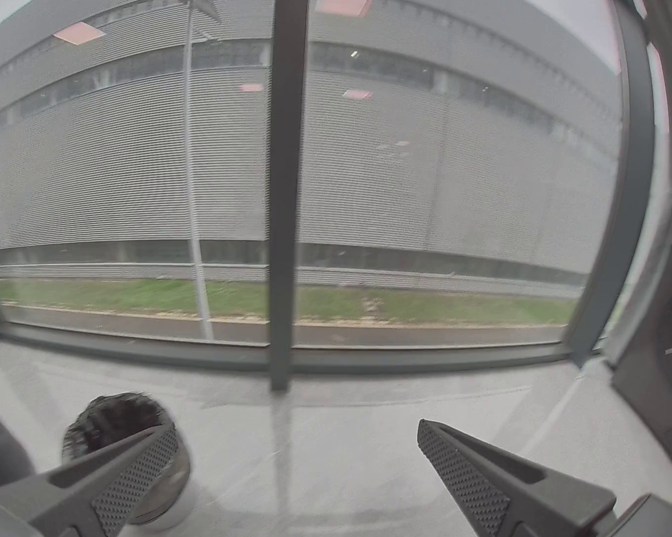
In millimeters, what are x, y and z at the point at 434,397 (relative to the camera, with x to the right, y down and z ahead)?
(346, 423, 791)

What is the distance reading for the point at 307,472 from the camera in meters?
0.50

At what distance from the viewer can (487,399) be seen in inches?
31.32

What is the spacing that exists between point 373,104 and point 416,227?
369 mm

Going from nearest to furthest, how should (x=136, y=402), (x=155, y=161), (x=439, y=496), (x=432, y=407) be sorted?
(x=136, y=402) → (x=439, y=496) → (x=155, y=161) → (x=432, y=407)

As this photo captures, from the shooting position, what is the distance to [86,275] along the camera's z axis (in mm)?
650

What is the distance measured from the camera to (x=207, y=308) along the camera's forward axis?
0.78 m

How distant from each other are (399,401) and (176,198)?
92.3 cm

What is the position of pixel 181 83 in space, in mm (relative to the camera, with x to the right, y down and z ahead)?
(-376, -497, 518)

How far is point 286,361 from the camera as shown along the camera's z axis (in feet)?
2.27

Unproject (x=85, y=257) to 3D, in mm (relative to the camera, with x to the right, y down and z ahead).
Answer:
(-844, -64, 628)

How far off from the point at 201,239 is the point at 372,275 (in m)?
0.54

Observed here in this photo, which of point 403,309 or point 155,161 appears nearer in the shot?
point 155,161

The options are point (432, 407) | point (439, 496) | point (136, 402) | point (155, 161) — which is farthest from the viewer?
point (432, 407)

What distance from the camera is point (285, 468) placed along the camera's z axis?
505 millimetres

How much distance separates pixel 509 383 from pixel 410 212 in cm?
77.9

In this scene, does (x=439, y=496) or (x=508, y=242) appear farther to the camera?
(x=508, y=242)

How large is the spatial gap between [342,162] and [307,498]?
2.729 feet

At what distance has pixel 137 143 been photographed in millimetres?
550

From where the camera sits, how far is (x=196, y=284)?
0.74 m

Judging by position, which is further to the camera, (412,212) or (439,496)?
(412,212)

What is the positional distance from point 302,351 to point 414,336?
42.5 cm

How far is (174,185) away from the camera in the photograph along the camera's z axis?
2.030 ft
